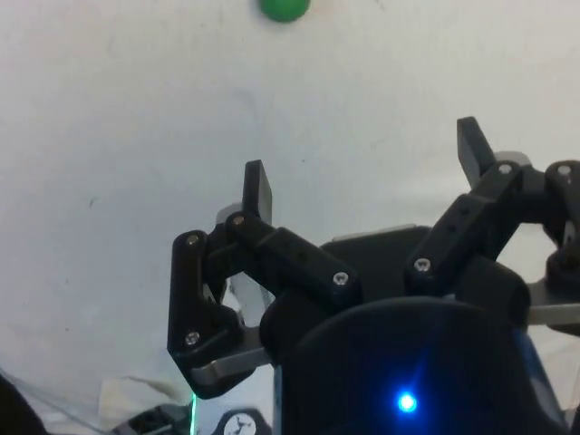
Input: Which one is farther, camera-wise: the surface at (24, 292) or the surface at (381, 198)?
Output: The surface at (24, 292).
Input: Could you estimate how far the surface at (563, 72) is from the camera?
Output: ~49.5 cm.
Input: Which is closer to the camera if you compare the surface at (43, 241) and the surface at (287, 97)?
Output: The surface at (287, 97).
